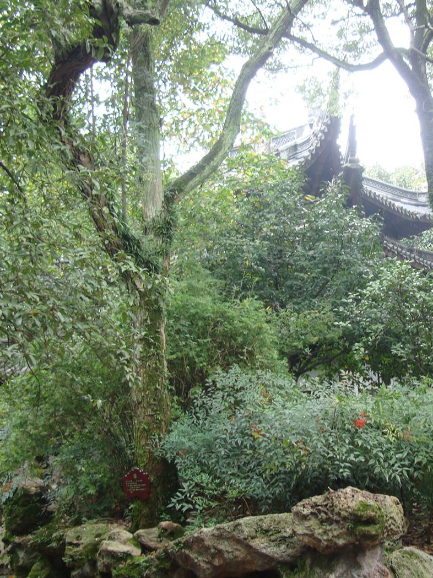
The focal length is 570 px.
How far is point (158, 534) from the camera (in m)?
4.29
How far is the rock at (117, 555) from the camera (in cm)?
409.4
